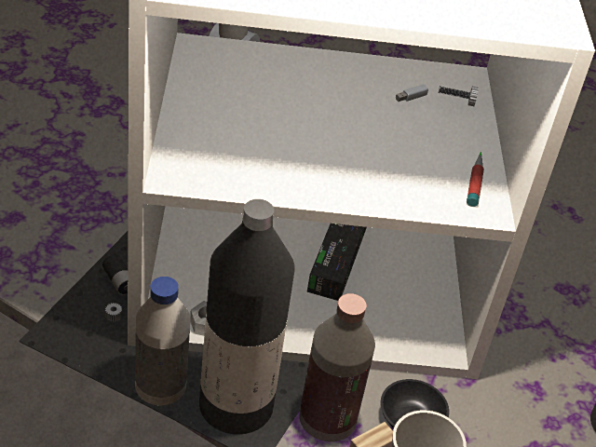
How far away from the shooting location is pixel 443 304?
1389 mm

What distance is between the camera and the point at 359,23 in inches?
38.74

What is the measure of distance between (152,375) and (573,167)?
79.8cm

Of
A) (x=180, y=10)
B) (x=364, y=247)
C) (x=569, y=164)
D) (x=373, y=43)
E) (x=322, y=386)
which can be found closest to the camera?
(x=180, y=10)

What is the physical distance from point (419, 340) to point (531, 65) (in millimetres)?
380

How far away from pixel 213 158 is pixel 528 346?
0.49 metres

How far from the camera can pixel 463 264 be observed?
1403 millimetres

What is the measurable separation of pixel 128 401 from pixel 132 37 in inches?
58.73

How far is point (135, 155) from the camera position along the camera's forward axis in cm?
109.6

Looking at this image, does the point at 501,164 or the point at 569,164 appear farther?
the point at 569,164

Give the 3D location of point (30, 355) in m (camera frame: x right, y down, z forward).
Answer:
(-0.612, 0.301, 2.425)

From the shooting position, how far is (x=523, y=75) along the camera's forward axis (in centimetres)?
118.7

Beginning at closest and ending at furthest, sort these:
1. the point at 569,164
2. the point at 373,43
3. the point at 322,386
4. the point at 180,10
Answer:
the point at 180,10
the point at 322,386
the point at 569,164
the point at 373,43

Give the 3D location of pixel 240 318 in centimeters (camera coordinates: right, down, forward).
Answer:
(-5.9, 9.8, 108.8)

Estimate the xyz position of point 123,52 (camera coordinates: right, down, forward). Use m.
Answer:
(-0.289, -0.283, 1.758)

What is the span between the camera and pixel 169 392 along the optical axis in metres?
1.23

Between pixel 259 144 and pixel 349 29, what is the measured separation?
26.1 cm

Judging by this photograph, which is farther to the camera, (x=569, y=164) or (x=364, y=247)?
(x=569, y=164)

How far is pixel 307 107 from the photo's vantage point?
1.28 m

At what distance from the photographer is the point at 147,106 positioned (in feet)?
3.56

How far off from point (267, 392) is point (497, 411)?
0.30 meters

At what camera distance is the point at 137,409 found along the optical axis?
2.35 metres

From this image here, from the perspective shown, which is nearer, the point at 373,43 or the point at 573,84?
the point at 573,84
